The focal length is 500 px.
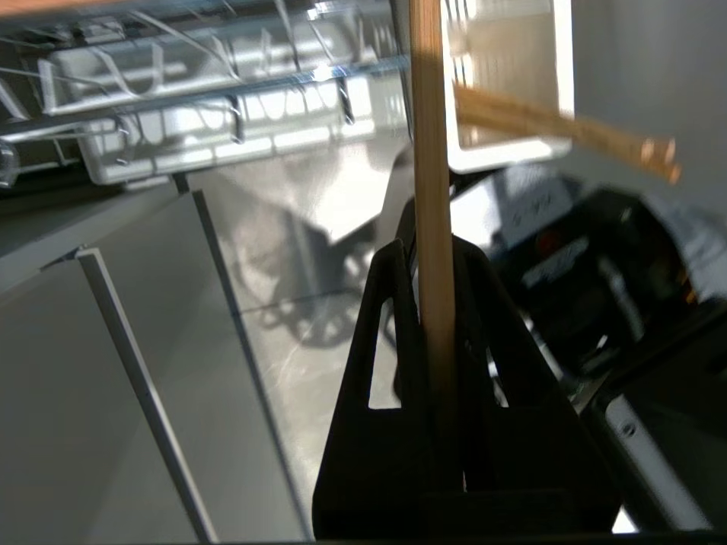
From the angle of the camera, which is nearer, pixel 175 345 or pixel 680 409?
pixel 680 409

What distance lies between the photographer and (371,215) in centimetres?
89.3

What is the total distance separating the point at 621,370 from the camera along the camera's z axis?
1.316 ft

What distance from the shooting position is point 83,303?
42.1 cm

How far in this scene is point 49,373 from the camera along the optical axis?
35.9 centimetres

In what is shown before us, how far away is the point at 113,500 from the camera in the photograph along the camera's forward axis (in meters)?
0.39

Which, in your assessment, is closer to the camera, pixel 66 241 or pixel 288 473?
pixel 66 241

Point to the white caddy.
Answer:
(508, 83)

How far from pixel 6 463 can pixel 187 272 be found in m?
0.39

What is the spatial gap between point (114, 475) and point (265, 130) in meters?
0.43

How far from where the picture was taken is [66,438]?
36.0cm

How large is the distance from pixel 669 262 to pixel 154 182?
75.5 cm

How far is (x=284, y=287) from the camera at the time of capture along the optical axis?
3.049 feet

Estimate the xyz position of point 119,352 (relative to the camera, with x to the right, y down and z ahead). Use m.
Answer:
(-0.218, 0.072, 0.456)

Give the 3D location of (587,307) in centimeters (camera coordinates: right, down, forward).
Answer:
(33.2, 5.2, 71.9)

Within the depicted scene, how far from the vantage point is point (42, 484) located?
1.068 feet

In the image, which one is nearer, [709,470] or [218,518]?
[709,470]

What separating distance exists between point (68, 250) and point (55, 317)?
3.11 inches
